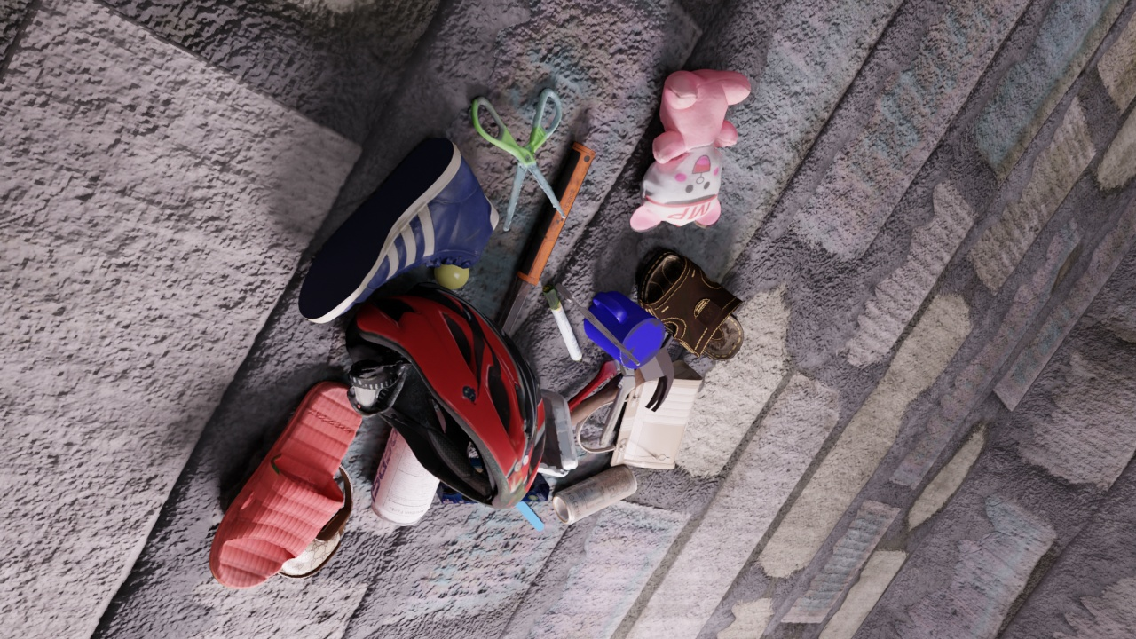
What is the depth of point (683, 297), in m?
1.183
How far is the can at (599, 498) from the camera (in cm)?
131.7
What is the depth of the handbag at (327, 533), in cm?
96.9
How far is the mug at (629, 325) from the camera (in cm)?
112.8
